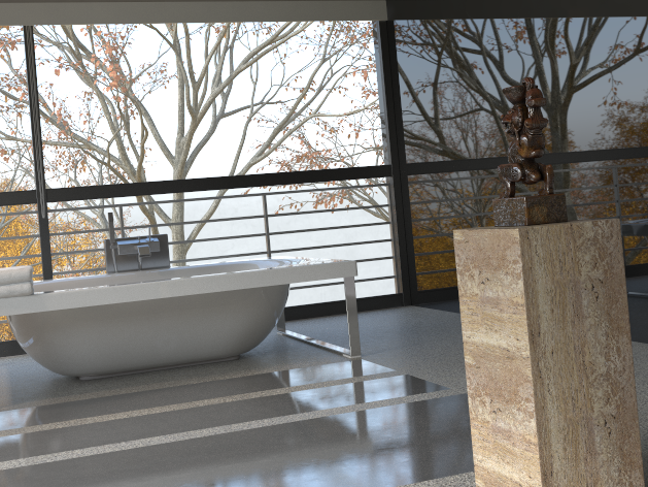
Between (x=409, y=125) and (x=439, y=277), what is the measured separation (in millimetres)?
1141

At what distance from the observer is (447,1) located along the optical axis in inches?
236

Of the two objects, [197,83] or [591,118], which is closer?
[591,118]

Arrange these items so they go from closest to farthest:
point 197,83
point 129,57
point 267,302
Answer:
1. point 267,302
2. point 129,57
3. point 197,83

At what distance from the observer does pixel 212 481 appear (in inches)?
109

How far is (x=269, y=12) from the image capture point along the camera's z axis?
259 inches

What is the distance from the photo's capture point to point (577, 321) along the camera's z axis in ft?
7.28

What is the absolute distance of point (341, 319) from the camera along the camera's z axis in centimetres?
651

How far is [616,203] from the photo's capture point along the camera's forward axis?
4.59m

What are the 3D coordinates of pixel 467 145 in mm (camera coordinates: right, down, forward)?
(934, -636, 5949)

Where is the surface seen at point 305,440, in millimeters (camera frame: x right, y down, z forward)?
(-64, 672, 3179)

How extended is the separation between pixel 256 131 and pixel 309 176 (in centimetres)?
183

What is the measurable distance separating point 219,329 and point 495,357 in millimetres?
2712

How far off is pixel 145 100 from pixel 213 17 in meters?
1.84

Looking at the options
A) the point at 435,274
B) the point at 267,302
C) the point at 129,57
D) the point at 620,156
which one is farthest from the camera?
the point at 129,57

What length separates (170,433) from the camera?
3439 mm

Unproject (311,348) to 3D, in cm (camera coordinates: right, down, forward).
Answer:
(-7, 60, 527)

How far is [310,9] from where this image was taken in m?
6.68

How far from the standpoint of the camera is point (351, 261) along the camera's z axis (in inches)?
189

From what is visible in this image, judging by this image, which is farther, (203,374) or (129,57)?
(129,57)

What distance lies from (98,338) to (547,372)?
9.69 ft

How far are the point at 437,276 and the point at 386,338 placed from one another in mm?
1282

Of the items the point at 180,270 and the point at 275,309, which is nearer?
the point at 275,309
